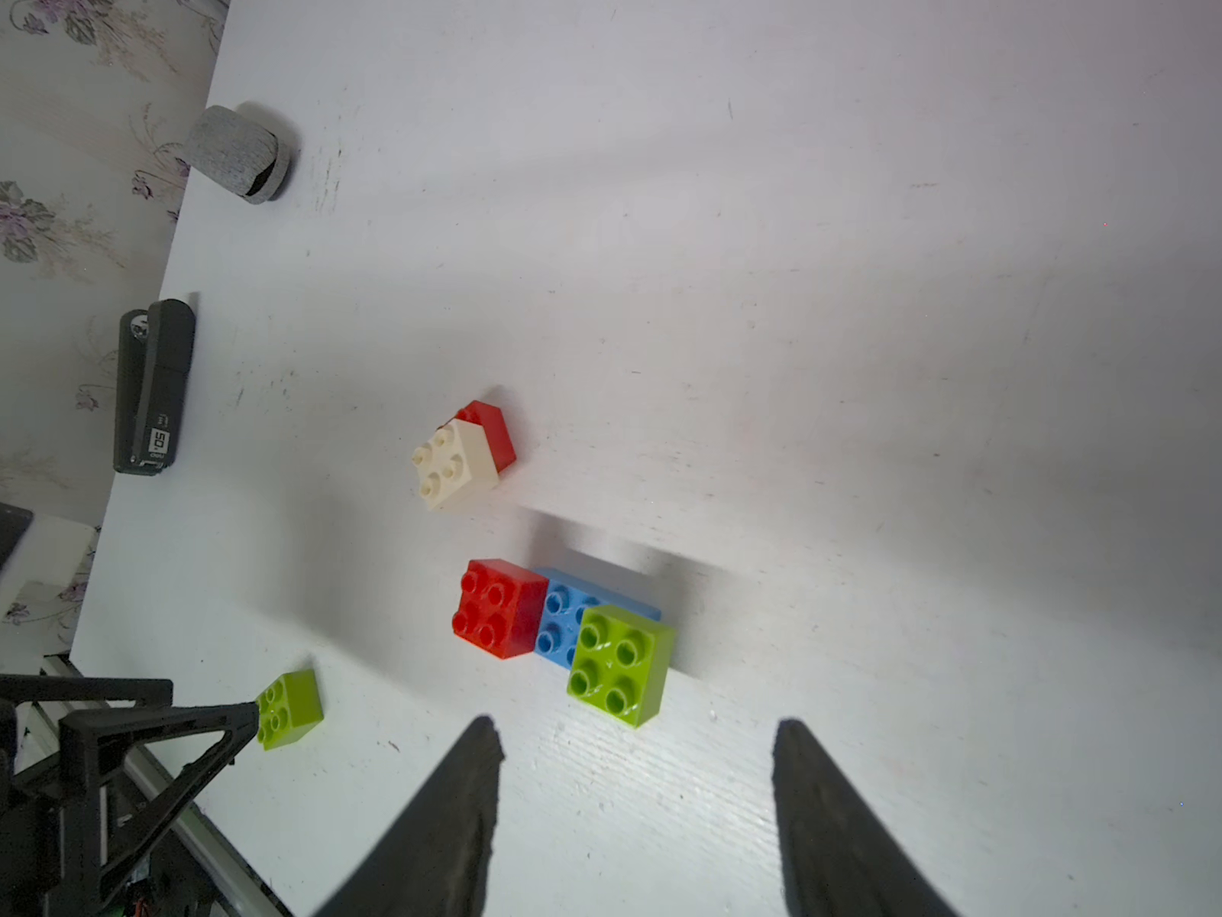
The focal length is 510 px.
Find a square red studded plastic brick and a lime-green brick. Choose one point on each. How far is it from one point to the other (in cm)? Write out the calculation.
Square red studded plastic brick: at (502, 594), depth ≈ 21.2 cm
Lime-green brick: at (625, 644), depth ≈ 18.8 cm
Gap across the image ≈ 5.2 cm
Depth gap = 21.2 − 18.8 = 2.4 cm
Total distance = √(gap across the image² + depth gap²) = √(5.2² + 2.4²) = 5.7 cm
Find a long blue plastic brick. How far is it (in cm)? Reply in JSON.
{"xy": [573, 594], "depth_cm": 21.8}
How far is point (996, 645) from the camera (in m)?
0.166
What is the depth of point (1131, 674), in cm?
15.1
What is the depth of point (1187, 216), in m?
0.160
